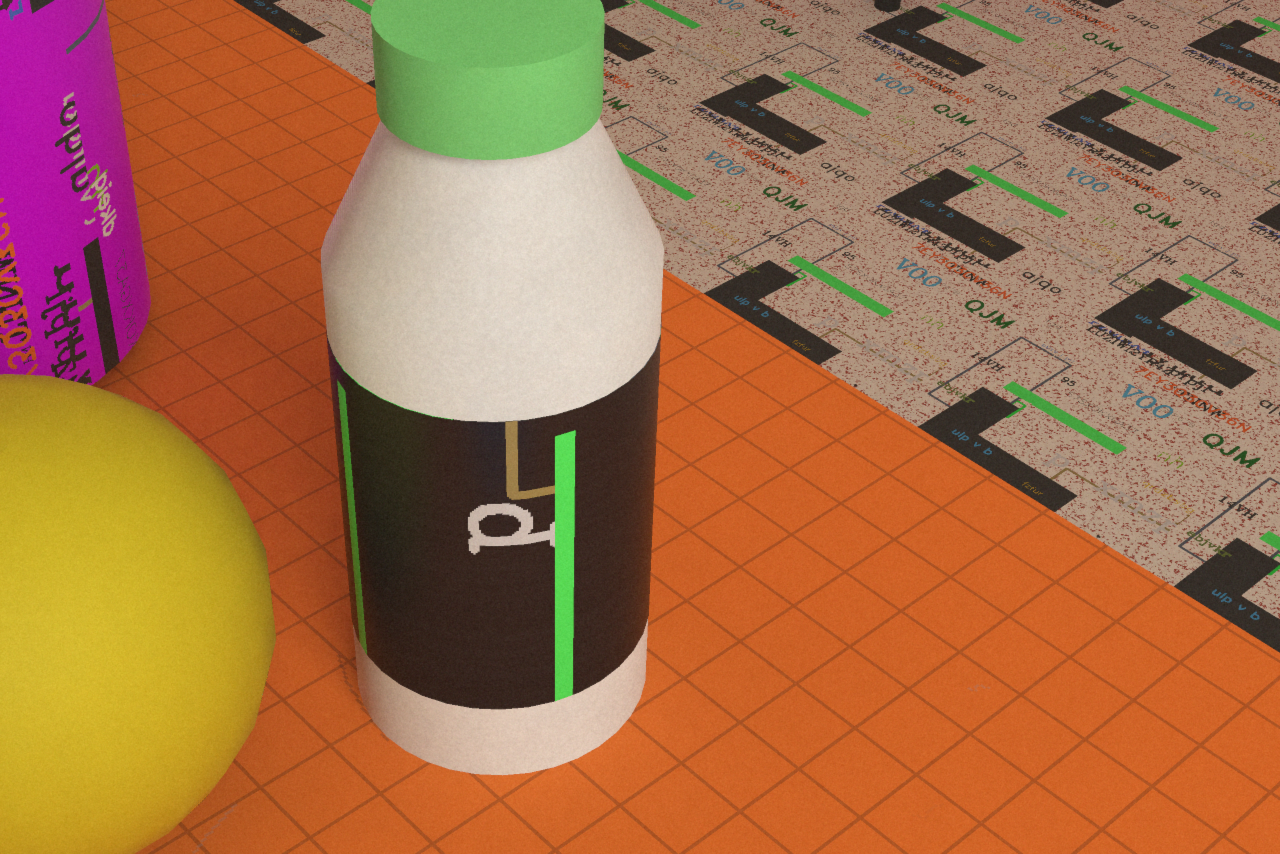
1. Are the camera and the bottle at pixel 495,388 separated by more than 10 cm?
yes
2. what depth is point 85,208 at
35.2 cm
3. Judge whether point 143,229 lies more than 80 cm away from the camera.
no
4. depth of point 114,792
25.5 cm
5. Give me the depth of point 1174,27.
206.5 cm
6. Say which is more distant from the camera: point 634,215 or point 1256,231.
point 1256,231
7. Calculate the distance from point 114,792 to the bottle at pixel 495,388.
7.3 cm
